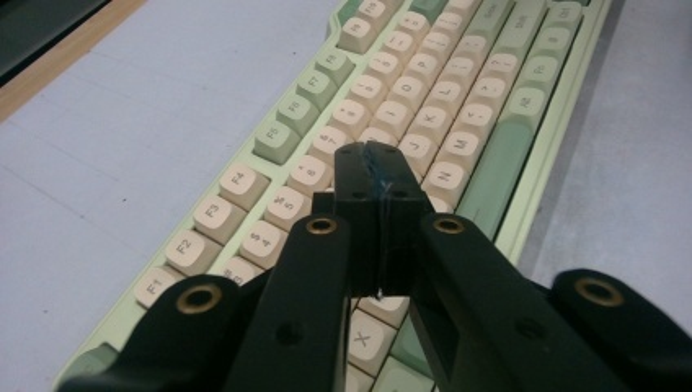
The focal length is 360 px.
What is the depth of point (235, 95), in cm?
25.5
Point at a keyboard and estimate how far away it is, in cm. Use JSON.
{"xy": [443, 77], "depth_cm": 18.5}
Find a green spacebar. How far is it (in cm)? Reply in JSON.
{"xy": [498, 169], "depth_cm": 15.3}
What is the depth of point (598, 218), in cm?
16.2
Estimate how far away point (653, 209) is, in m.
0.159
